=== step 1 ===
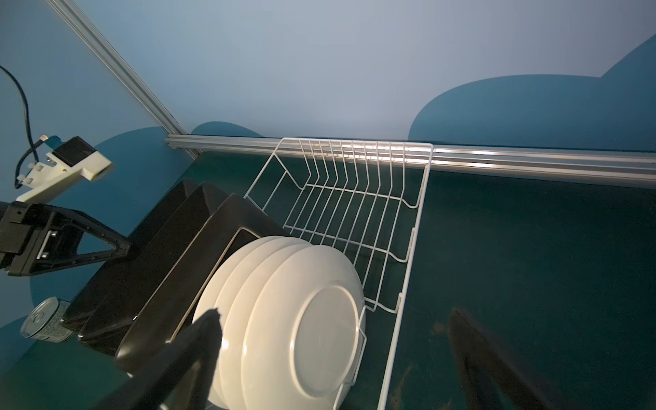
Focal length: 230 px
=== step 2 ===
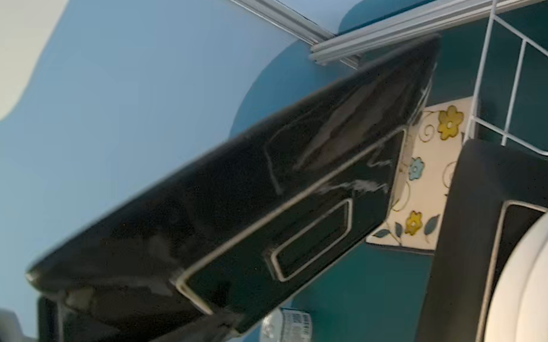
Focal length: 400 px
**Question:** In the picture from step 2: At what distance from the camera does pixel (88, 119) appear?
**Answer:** 76.2 cm

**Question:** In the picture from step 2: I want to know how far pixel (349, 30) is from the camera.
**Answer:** 81.9 cm

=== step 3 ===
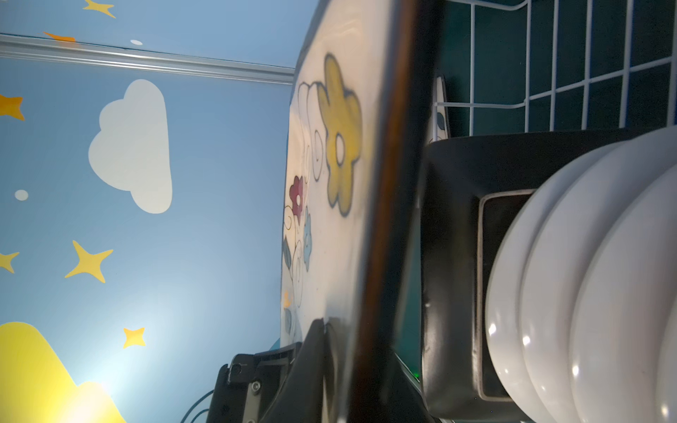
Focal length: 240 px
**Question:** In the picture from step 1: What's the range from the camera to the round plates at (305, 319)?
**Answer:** 25.5 cm

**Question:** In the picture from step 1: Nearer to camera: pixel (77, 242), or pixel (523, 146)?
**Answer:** pixel (77, 242)

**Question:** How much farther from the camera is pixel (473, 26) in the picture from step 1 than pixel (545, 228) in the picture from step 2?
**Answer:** 8.3 cm

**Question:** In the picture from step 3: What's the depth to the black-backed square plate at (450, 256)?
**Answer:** 16.4 cm

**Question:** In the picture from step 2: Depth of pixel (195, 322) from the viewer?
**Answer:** 25.6 cm

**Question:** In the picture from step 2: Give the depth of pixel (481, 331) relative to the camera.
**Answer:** 24.0 cm

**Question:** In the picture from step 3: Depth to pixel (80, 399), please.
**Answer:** 59.3 cm

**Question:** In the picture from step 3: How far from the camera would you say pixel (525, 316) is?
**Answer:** 13.8 cm

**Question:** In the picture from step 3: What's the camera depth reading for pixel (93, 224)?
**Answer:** 57.9 cm

